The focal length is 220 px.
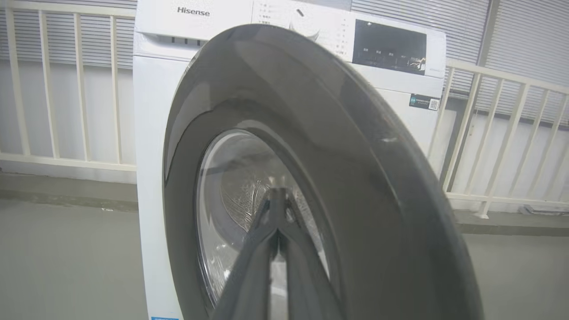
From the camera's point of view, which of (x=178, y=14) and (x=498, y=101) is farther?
(x=498, y=101)

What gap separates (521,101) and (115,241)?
77.76 inches

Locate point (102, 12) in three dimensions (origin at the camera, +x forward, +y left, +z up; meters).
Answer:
(0.929, 0.790, 0.615)

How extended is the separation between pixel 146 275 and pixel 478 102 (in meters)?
1.487

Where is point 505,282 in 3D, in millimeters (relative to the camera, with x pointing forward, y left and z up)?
(857, -928, -543)

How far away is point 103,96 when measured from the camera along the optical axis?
1.087 m

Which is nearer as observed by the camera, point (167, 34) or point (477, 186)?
point (167, 34)

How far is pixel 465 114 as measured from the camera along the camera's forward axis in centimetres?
109.2

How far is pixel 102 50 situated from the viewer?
1.010 m

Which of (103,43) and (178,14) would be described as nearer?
(178,14)

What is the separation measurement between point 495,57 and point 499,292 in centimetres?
110.5

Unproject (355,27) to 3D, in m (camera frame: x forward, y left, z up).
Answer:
(0.405, -0.134, 0.230)

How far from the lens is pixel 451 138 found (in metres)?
1.165

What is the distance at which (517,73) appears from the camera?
1.097m

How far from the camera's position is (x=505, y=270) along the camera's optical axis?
0.925 metres

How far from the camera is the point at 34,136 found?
109.9 centimetres

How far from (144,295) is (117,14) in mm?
1127

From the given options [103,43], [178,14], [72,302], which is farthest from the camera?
[103,43]

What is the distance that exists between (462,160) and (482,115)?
10.04 inches

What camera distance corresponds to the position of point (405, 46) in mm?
418

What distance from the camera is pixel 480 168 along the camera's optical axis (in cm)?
118.1

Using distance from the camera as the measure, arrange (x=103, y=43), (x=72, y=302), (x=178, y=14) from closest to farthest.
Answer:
(x=178, y=14)
(x=72, y=302)
(x=103, y=43)

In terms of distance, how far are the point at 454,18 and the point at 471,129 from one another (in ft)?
1.848
